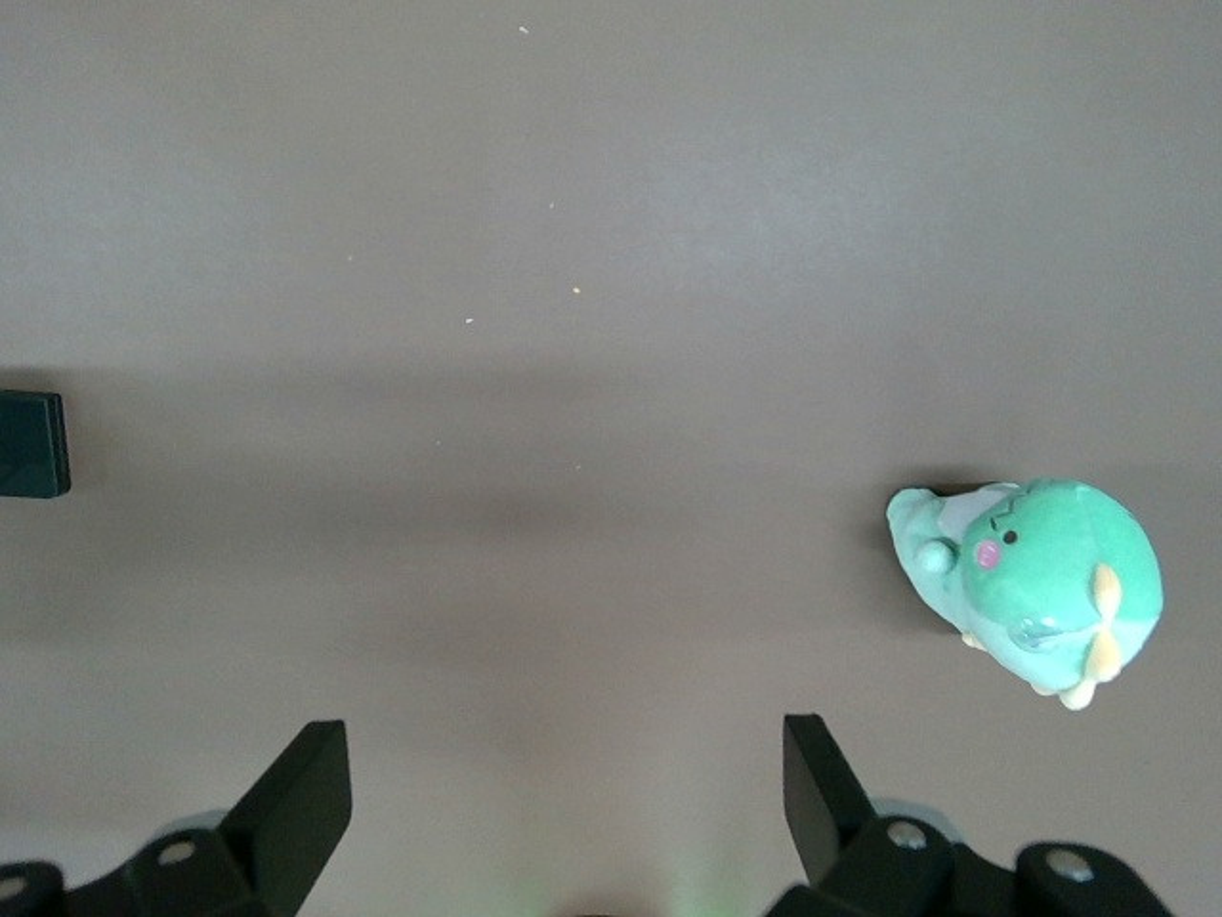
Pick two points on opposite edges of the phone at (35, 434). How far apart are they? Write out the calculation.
Real size ~ 8.5 cm
Opposite edges: (35, 392), (35, 497)
Apparent size = 497 - 392 = 105 px
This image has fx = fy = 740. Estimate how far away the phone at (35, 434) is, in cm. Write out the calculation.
Distance = focal length * real size / apparent size = 740 * 8.5 / 105 = 59.9 cm
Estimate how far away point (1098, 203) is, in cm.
51.4
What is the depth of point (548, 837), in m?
0.659
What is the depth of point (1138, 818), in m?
0.627
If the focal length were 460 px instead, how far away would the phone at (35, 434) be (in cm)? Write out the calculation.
Distance = focal length * real size / apparent size = 460 * 8.5 / 105 = 37.2 cm
